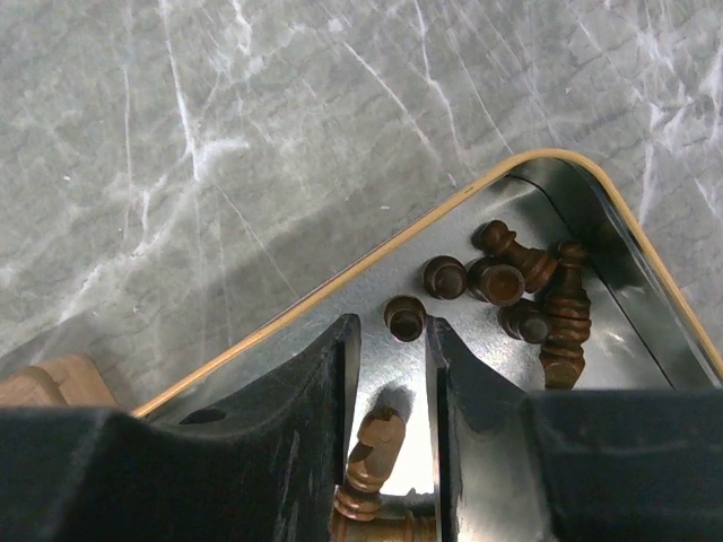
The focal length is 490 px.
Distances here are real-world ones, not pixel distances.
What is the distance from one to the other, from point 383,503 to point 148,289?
0.121m

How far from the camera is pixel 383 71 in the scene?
18.4cm

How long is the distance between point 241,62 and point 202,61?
1.4 centimetres

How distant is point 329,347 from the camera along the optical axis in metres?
0.121

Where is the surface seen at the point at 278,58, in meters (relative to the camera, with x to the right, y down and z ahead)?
(-0.031, -0.080, 0.188)

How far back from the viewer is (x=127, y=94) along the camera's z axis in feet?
0.633

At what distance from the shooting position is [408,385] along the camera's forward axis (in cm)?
18.7

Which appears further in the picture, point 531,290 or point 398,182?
point 398,182

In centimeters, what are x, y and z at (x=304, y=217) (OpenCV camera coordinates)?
(-2.1, -2.0, 18.9)

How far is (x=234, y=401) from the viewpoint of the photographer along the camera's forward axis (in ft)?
0.298

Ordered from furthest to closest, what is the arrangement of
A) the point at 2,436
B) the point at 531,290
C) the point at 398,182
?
the point at 398,182, the point at 531,290, the point at 2,436

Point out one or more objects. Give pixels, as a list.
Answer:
- yellow-rimmed metal tray (296, 314)

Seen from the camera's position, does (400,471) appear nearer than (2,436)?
No

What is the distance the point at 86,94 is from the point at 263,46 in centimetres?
6.9

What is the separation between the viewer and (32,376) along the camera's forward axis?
6.87 inches

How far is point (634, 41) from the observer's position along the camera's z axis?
176 mm

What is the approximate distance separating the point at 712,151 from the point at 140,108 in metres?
0.219

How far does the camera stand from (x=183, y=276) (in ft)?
0.637
